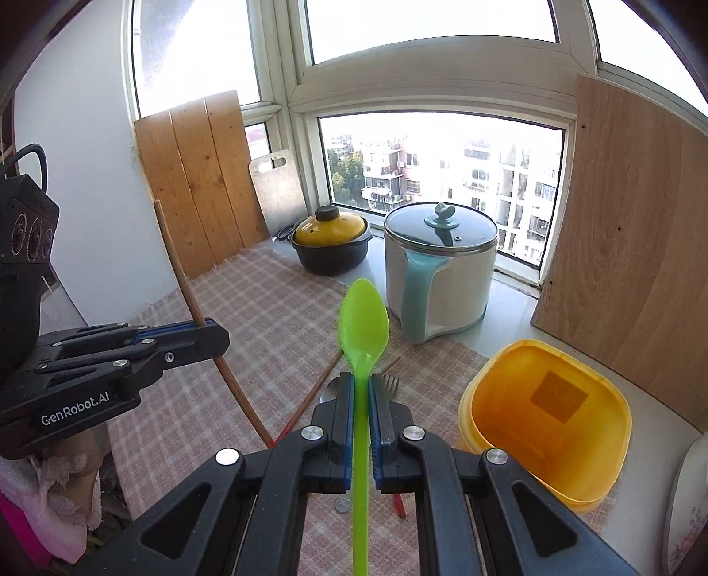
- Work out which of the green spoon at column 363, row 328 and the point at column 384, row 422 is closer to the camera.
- the point at column 384, row 422
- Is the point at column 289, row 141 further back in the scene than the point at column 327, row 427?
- yes
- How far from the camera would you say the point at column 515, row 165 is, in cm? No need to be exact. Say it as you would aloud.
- thirty-nine centimetres
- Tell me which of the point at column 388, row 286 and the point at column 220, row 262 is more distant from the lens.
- the point at column 220, row 262
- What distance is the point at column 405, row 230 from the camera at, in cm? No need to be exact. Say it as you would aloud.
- thirty-five centimetres
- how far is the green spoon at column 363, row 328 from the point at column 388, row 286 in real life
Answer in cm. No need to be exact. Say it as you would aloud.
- thirty-one centimetres
